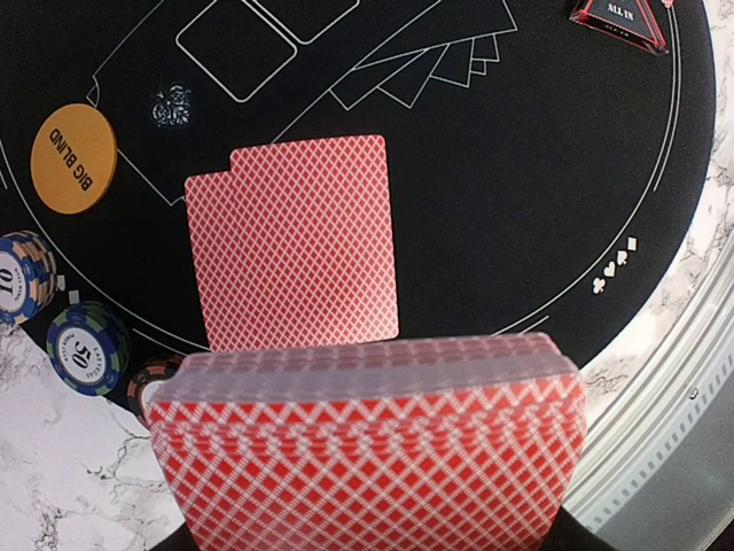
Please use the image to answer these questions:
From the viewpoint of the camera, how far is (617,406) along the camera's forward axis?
0.216 metres

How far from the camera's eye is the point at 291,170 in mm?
148

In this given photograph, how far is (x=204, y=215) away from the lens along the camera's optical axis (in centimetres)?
14.7

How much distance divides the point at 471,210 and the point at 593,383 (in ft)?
0.445

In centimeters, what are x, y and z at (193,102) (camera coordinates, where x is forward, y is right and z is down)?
(13.5, -7.4, -7.4)

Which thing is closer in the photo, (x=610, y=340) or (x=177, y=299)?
(x=177, y=299)

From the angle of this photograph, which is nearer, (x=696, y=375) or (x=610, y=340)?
(x=610, y=340)

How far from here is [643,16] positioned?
0.144 metres

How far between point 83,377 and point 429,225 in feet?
0.552

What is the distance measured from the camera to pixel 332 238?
0.157 metres

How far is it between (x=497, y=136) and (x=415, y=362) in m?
0.138

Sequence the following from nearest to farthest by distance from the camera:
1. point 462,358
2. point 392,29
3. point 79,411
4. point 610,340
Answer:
point 462,358 → point 392,29 → point 79,411 → point 610,340

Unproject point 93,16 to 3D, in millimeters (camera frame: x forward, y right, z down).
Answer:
(114, -128, -121)

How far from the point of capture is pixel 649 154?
171 millimetres

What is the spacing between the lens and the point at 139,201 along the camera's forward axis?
14.1 cm

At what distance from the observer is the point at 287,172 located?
0.485ft

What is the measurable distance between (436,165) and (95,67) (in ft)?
0.525

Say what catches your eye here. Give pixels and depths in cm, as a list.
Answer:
- orange button [75, 158]: 12.7 cm
